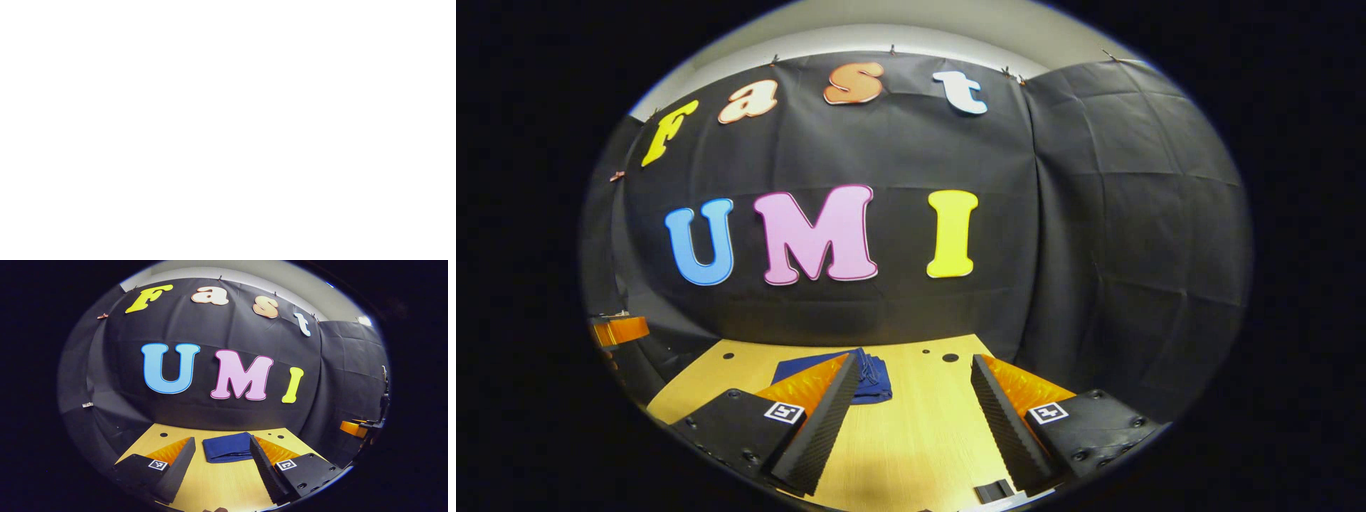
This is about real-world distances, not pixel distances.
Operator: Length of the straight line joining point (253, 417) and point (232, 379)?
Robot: About 14.4 in.
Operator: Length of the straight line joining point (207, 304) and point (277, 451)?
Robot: About 31.1 in.
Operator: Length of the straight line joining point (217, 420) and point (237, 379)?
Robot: About 13.6 in.
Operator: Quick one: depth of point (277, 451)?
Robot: About 3.6 in.
